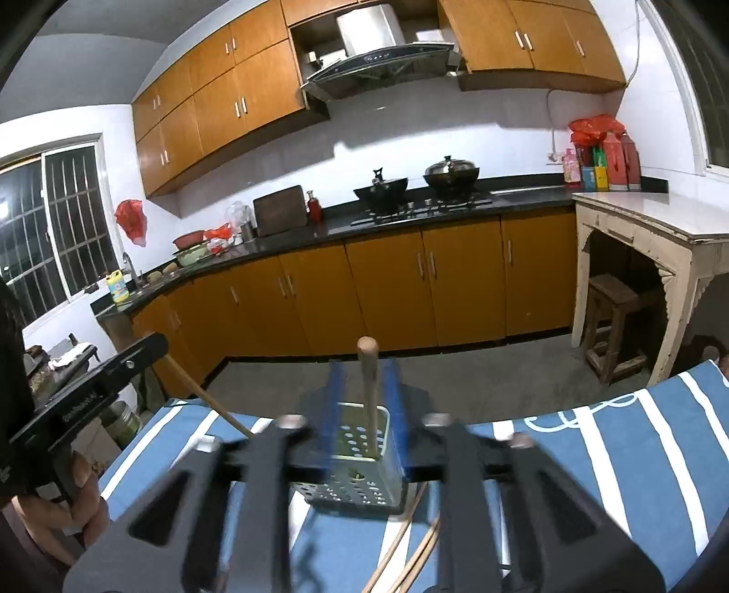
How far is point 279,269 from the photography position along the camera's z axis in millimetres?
1502

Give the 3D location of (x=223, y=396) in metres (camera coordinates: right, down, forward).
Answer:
(-0.907, 0.651, 1.579)

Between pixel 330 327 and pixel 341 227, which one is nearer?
pixel 341 227

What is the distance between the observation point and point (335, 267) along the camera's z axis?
1.428m

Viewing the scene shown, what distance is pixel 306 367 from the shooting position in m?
1.707

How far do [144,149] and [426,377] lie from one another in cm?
274.5

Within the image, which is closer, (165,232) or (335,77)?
(335,77)

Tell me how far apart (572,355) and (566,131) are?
143.7 centimetres

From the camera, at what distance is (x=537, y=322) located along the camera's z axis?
1.311 metres

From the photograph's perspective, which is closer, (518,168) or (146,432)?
(146,432)

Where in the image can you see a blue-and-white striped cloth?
(614,456)

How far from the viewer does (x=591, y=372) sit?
98.9 cm

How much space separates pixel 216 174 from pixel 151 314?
1.285 m

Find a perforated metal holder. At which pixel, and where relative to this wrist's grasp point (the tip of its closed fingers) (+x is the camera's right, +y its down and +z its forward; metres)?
(359, 461), offset (-0.005, 0.099, 0.073)

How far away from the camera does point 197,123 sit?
142.8cm

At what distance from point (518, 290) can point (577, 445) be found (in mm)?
1146

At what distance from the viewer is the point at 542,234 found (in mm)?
1113

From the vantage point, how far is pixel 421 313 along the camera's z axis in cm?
143.6

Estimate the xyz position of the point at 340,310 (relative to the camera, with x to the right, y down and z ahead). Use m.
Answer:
(-0.127, 0.078, 1.529)
